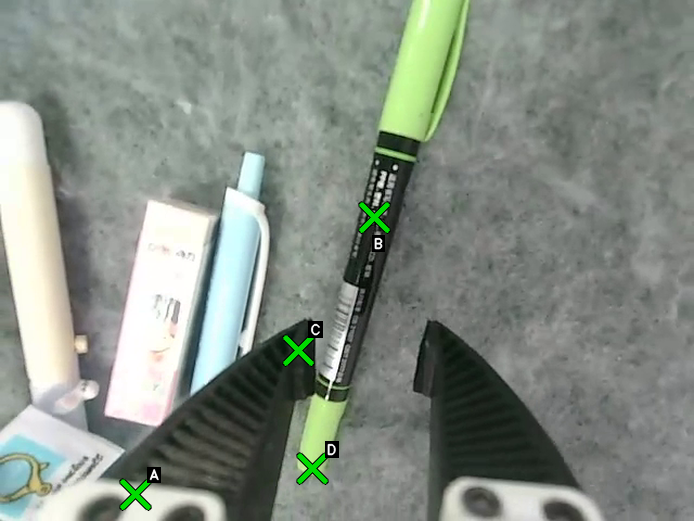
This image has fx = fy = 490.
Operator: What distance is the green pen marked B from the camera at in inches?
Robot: 5.0
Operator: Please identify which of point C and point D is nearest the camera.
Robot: point C
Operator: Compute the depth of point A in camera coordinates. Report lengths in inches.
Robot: 2.8
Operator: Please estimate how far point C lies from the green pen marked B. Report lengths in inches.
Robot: 1.5
